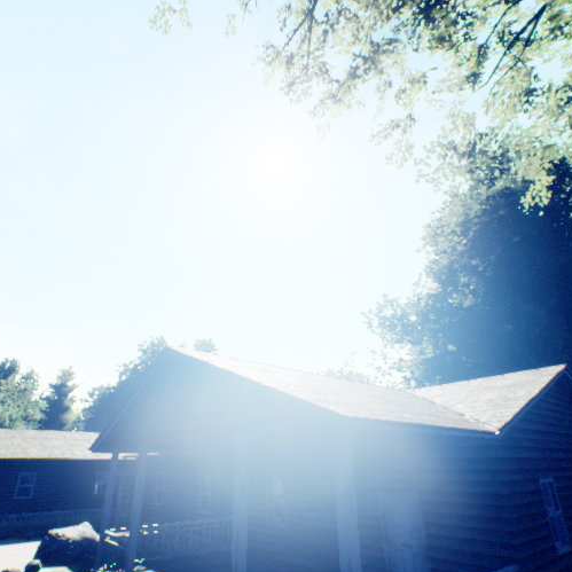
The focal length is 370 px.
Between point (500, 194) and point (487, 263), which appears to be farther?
point (500, 194)

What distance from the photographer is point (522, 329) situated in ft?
73.4

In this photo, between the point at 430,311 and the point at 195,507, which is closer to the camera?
the point at 195,507

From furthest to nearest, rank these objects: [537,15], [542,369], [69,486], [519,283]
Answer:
[69,486]
[519,283]
[542,369]
[537,15]

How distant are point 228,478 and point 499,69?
1676 cm

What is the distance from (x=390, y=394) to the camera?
414 inches

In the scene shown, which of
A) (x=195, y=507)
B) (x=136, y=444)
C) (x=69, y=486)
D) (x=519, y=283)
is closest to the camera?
(x=136, y=444)

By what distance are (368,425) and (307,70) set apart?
454 inches

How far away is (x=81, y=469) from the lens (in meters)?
26.1

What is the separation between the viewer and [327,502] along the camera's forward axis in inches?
423

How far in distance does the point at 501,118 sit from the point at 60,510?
33254mm

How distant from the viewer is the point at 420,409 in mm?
7713

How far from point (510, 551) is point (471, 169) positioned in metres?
24.1

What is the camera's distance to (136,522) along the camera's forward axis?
9.31m

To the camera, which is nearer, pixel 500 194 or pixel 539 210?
pixel 539 210

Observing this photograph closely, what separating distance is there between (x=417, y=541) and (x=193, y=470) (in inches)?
461

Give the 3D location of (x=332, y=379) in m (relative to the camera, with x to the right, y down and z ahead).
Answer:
(1.45, 2.99, 11.33)

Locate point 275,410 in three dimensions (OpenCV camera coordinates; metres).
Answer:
(-0.19, 2.19, 6.21)

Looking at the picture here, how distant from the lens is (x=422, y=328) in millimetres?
28605

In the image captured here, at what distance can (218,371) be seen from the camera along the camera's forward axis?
702 cm

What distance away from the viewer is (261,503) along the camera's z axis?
12.8 meters

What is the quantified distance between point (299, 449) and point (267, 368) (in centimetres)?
446

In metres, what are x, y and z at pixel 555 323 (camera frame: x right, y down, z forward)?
(16.78, 2.49, 23.32)
